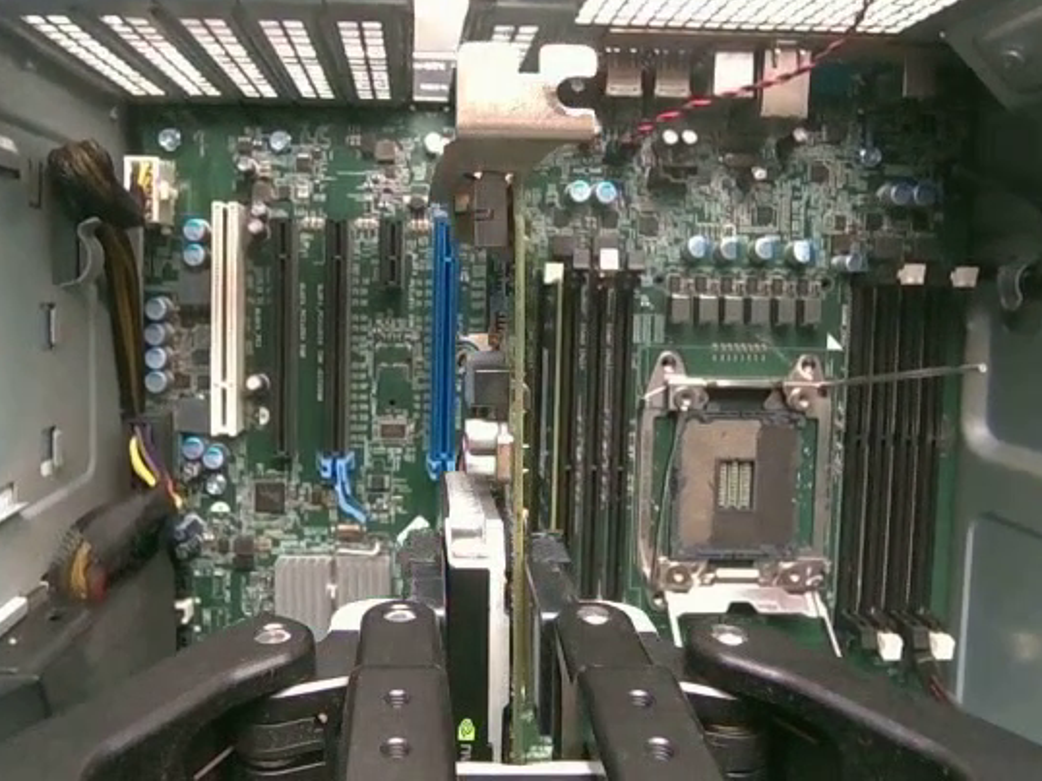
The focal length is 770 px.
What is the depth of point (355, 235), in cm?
29.3
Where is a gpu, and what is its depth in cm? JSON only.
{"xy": [485, 570], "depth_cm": 13.0}
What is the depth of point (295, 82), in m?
0.257
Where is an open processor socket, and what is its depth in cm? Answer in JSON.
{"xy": [729, 479], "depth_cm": 30.0}
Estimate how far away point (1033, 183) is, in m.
0.272
